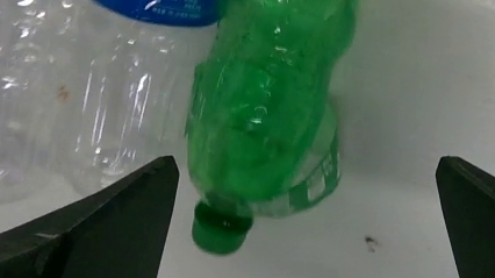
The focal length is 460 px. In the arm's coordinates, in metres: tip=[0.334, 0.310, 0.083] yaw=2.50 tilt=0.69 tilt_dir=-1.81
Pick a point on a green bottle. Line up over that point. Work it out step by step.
Green bottle: pixel (263, 143)
Spot straight below the gripper: (363, 101)
Gap right in the image ≈ -0.034 m
Gap up in the image ≈ -0.009 m
Image right, in the arm's axes = (cos(yaw), sin(yaw)) = (cos(2.50), sin(2.50)) = (-0.801, 0.598)
Image up, in the arm's axes = (-sin(yaw), cos(yaw)) = (-0.598, -0.801)
Move = gap right × image right + gap up × image up = -0.034 × (-0.801, 0.598) + (-0.009) × (-0.598, -0.801) = (0.033, -0.013) m
New position = tip + move = (0.334, 0.310) + (0.033, -0.013) = (0.367, 0.297) m
Distance to move = √(0.033² + (-0.013)²) = 0.035 m
Already lined up (within 0.02 m)? 0.035 ≥ 0.02, so no
